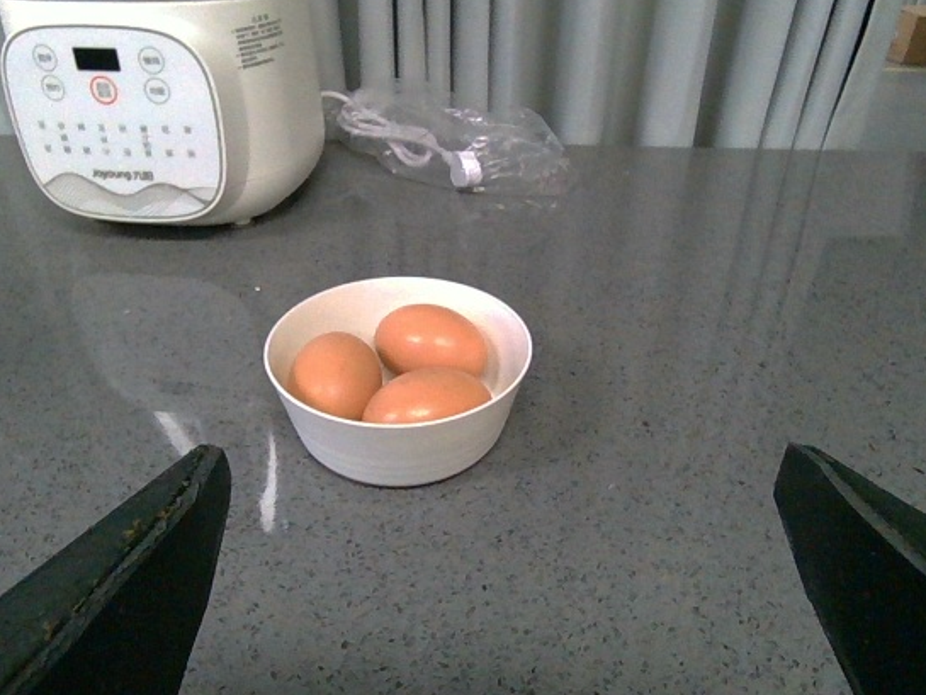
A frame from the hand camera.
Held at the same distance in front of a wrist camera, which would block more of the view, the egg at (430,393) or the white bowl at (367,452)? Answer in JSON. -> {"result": "the white bowl"}
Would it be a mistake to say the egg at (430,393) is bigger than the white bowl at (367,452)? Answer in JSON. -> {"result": "yes"}
